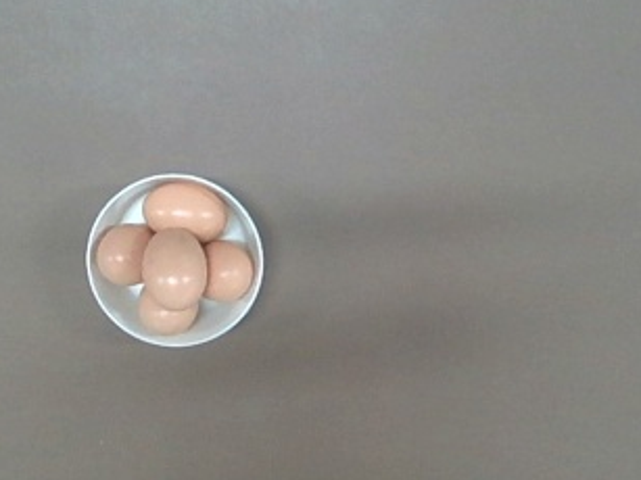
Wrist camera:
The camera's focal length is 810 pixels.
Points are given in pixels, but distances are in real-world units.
pixel x=489, y=451 → pixel x=228, y=220 length - 265 millimeters
distance camera to pixel x=11, y=247 - 572 millimeters
pixel x=228, y=220 z-depth - 574 millimeters
estimated depth of pixel x=489, y=451 - 621 millimeters
camera depth of pixel x=558, y=437 - 623 millimeters
